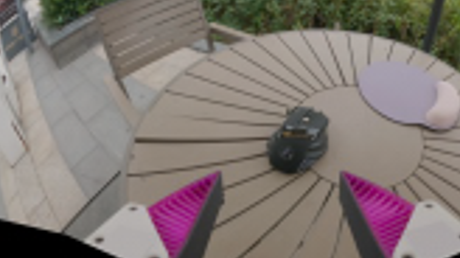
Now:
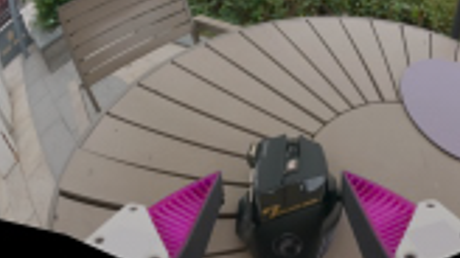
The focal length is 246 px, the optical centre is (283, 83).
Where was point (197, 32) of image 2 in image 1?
[211, 37]
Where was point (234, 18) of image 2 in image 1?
[237, 23]
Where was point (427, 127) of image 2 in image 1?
[372, 101]
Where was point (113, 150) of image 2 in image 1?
[177, 111]
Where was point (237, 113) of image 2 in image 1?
[256, 90]
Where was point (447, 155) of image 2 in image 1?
[383, 117]
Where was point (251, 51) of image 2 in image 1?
[262, 54]
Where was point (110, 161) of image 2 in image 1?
[176, 117]
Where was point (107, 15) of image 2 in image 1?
[138, 20]
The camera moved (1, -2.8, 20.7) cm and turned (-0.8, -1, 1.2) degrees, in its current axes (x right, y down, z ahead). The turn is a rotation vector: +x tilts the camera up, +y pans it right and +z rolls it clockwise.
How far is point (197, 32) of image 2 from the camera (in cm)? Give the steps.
In image 1: (211, 37)
Lens distortion: too large to triangulate
Estimated depth: about 89.7 cm
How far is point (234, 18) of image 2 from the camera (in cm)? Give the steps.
In image 1: (237, 23)
Lens distortion: small
Corrected for the turn = (237, 23) rotated by (0.8, 1, -1.2) degrees = (240, 20)
Parallax in x = 240 - 234 = 6 px, too small to triangulate
Estimated depth: about 216.0 cm
